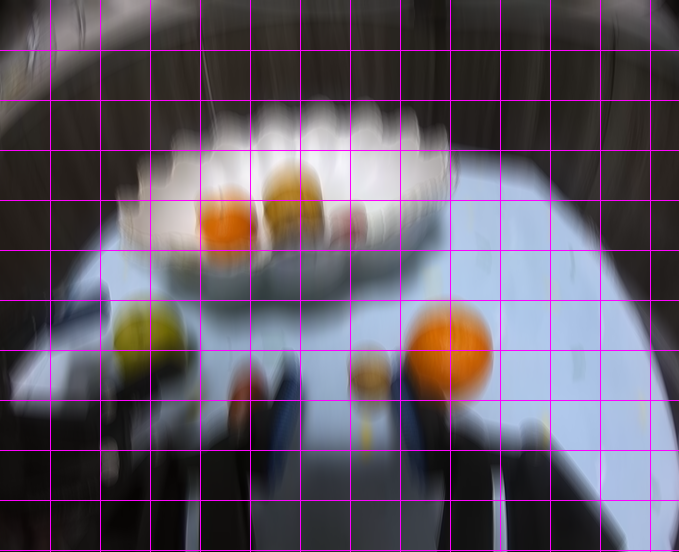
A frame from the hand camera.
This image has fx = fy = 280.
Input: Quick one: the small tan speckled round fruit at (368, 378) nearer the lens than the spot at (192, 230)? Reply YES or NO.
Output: YES.
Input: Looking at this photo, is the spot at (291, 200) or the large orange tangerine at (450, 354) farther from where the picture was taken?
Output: The spot at (291, 200).
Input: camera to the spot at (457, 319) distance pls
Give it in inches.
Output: ~4.9 inches.
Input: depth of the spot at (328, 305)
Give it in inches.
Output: ~7.1 inches.
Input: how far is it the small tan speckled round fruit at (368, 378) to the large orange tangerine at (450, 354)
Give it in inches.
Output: ~1.5 inches.
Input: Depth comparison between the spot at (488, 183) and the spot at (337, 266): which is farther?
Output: The spot at (488, 183).
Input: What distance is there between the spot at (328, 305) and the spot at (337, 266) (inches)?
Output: ~1.5 inches.
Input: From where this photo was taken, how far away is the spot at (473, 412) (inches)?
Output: ~4.7 inches.
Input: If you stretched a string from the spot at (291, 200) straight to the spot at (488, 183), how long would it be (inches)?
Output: ~9.7 inches.
